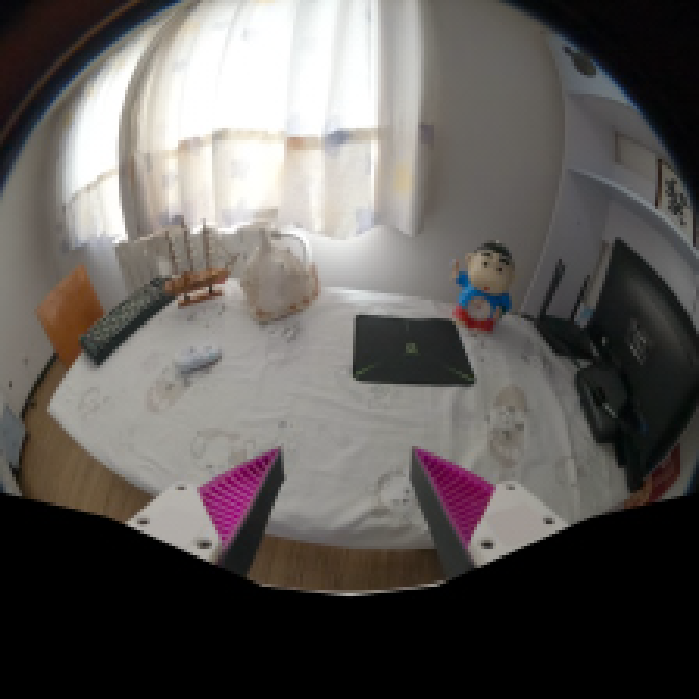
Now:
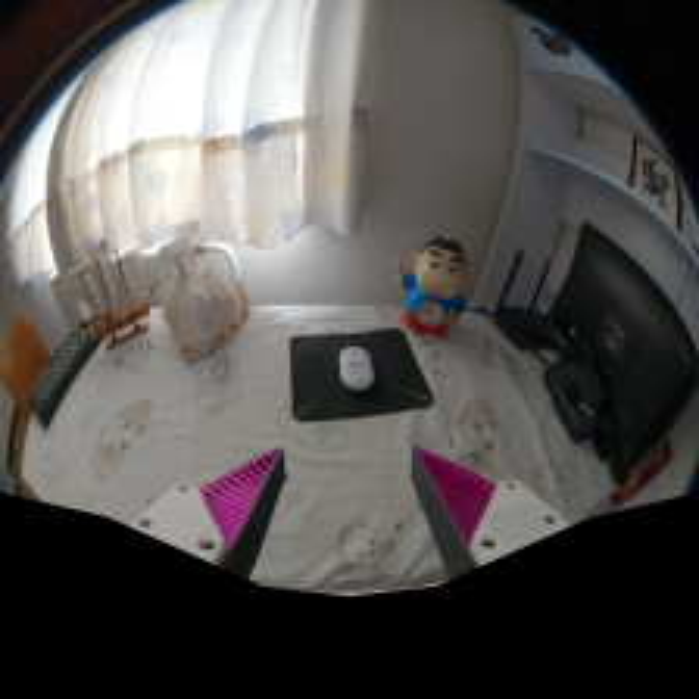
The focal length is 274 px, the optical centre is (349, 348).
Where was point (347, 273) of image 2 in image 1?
[408, 271]
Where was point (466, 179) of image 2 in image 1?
[518, 195]
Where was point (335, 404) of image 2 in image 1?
[389, 371]
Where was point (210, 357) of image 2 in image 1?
[282, 321]
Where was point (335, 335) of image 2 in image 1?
[395, 318]
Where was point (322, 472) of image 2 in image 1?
[372, 424]
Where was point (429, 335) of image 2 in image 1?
[477, 328]
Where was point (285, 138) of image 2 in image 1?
[361, 144]
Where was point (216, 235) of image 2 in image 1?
[293, 223]
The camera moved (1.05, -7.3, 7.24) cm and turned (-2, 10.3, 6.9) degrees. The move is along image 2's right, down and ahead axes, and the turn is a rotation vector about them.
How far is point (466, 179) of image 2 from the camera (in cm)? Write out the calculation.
Match in image 1: (518, 195)
Lens distortion: too large to triangulate
Estimated depth ≈ 65.8 cm
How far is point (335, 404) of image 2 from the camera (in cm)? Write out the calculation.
Match in image 1: (389, 371)
Lens distortion: small
Corrected for the turn = (389, 371) rotated by (2, -10.3, -6.9) degrees = (341, 359)
Shift in y = 359 − 404 = -45 px
Pixels from centre = 359 − 348 = 11 px
Depth = (focal length × move down − pixels from centre × move ahead) / shift = (274 × (-7.3) − 11 × 7.24) / (-45) = (-2000.2 − 79.64) / (-45) = -2079.84 / (-45) = 46.2 cm
